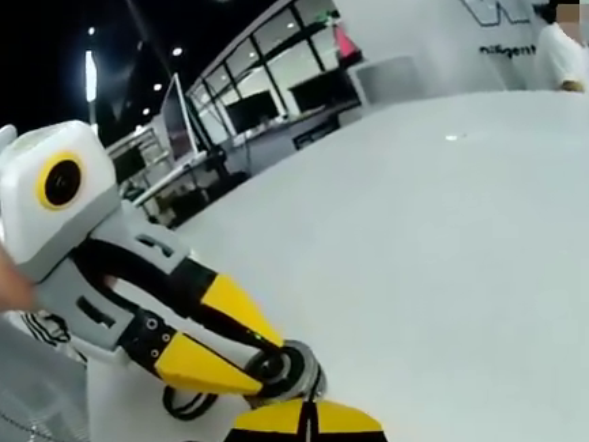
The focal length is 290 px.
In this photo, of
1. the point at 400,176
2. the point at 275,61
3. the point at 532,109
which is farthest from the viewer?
the point at 275,61

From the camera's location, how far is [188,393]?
158 millimetres

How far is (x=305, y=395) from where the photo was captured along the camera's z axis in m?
0.116

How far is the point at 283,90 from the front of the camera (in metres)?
3.607

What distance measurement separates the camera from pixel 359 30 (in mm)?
1906

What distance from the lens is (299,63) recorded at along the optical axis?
10.555 ft

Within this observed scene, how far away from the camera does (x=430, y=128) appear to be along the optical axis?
0.509 m

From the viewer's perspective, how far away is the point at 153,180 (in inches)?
142.87

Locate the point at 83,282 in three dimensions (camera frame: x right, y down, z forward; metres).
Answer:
(-0.105, 0.026, 0.113)

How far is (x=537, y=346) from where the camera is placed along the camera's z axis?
3.52 inches

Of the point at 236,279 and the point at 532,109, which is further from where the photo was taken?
the point at 532,109

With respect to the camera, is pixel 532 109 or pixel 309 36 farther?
pixel 309 36

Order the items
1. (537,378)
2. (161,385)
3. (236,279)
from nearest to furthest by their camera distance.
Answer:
1. (537,378)
2. (161,385)
3. (236,279)

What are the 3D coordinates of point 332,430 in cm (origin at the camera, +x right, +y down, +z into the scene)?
(1.2, 6.5, 7.2)

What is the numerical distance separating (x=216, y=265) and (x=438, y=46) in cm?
221.2

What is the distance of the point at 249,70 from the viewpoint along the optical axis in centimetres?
371.2

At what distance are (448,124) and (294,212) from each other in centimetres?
38.0

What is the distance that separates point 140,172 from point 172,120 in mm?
2873

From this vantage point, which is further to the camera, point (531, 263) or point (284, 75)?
point (284, 75)

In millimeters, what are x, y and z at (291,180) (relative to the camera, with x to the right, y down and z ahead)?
(-5, -75, 526)

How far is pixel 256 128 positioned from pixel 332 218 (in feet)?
7.898

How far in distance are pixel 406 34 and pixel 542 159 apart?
2073 mm

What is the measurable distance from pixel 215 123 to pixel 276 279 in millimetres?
4606
